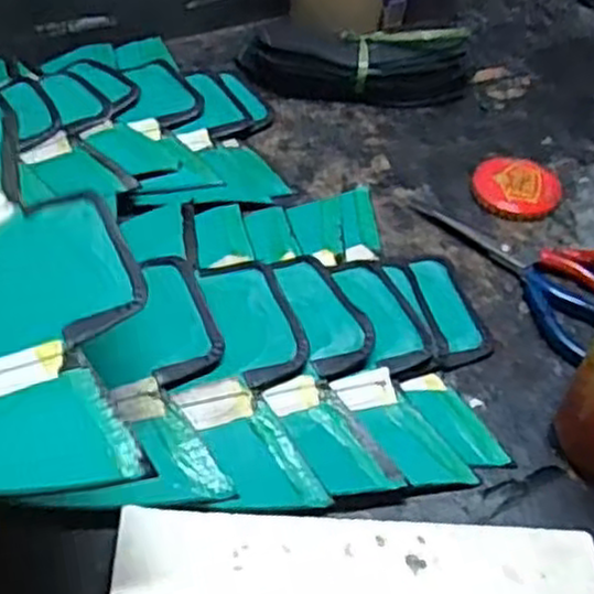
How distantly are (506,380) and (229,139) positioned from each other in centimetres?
26.2

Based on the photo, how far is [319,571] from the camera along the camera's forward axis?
35.8 centimetres

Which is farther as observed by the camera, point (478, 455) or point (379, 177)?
point (379, 177)

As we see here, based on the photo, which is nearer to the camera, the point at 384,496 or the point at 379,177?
the point at 384,496

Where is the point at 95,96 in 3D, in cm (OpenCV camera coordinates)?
(-14.4, -14.2, 58.5)

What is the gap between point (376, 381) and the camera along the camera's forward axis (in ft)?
1.443

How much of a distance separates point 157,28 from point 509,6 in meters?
0.315

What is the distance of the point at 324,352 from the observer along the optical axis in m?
0.440

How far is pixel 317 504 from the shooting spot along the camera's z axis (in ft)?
1.284

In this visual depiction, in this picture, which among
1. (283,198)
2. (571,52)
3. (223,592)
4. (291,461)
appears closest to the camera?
(223,592)

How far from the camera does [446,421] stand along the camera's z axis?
1.440ft

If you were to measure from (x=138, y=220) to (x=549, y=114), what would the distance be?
344 millimetres

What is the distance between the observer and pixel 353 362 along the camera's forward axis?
1.449ft

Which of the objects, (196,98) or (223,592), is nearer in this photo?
(223,592)

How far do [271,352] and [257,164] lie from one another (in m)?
0.192

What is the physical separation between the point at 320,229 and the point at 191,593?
26.2 cm

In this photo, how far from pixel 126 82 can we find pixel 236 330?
0.253m

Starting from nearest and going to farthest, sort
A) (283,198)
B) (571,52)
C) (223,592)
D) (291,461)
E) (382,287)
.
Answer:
(223,592) → (291,461) → (382,287) → (283,198) → (571,52)

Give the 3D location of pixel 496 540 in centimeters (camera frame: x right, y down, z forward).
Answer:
(9.3, 11.3, 37.6)

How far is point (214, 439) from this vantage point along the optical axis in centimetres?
40.3

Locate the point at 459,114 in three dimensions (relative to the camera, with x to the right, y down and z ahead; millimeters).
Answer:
(124, -140, 646)

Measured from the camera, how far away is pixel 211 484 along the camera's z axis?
388mm

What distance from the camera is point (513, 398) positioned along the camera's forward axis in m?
0.462
